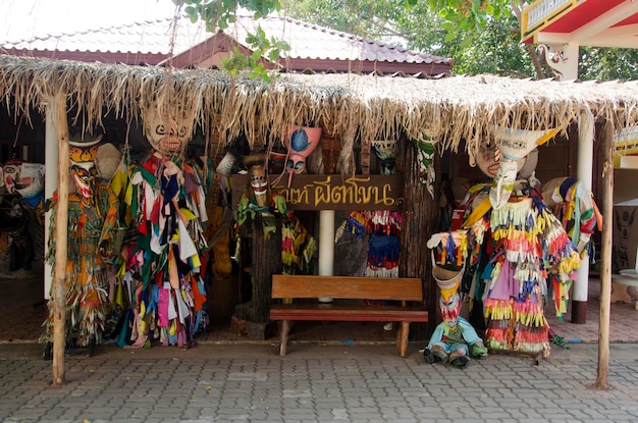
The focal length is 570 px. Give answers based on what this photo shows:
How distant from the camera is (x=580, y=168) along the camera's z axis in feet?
20.3

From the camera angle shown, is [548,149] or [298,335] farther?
[548,149]

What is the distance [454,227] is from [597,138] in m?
3.21

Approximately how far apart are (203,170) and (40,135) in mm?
3242

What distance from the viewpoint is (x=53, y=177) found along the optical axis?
5.31m

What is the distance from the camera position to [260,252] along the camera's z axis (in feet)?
18.5

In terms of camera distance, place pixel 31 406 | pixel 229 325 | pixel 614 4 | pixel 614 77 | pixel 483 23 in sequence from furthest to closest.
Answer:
pixel 614 77 > pixel 614 4 > pixel 229 325 > pixel 483 23 > pixel 31 406

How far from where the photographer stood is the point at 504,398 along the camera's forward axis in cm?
432

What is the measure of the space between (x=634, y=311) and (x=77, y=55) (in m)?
8.10

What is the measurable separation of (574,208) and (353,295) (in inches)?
88.5

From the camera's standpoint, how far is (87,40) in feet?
28.1

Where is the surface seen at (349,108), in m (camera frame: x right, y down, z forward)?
(0.25, -0.87, 4.78)

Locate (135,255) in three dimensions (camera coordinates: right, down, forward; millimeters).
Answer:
(-1694, 404, 5230)

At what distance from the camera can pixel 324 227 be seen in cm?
584

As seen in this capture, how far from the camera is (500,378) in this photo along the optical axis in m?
4.74

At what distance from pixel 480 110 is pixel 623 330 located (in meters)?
3.28

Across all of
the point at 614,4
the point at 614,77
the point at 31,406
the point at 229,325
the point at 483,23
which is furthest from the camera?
the point at 614,77

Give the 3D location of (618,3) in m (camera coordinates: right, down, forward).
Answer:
(3.89, -2.71, 7.39)

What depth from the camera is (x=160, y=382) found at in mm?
4527

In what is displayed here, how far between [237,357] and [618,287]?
18.0 feet

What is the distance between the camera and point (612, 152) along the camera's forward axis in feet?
15.4

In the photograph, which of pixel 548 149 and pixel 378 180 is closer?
pixel 378 180
